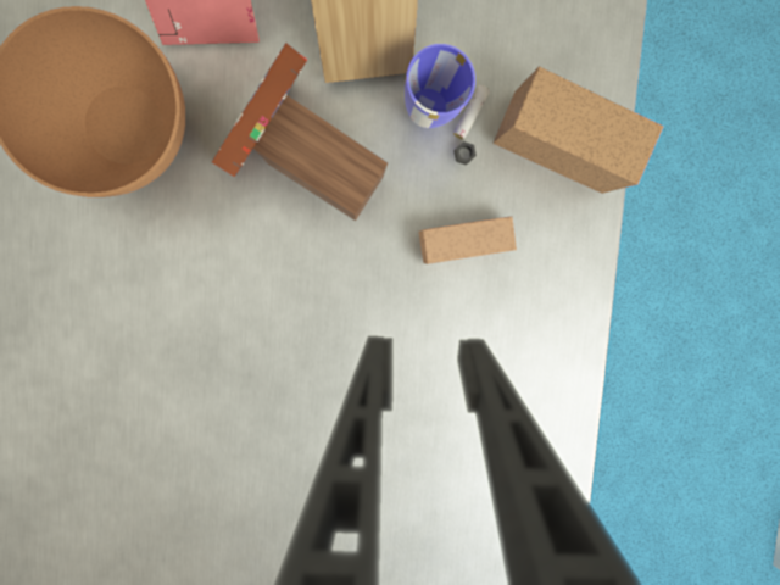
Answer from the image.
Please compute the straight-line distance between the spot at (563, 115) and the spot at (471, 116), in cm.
7.3 cm.
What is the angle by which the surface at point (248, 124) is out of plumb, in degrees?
73°.
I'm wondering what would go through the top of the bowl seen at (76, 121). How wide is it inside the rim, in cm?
11.9 cm.
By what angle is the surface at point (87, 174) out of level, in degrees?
52°.
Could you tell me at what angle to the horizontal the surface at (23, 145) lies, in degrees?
74°.
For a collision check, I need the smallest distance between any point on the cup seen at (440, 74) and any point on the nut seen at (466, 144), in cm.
2.1 cm.
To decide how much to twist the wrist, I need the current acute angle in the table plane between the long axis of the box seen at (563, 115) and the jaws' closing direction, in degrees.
21°.
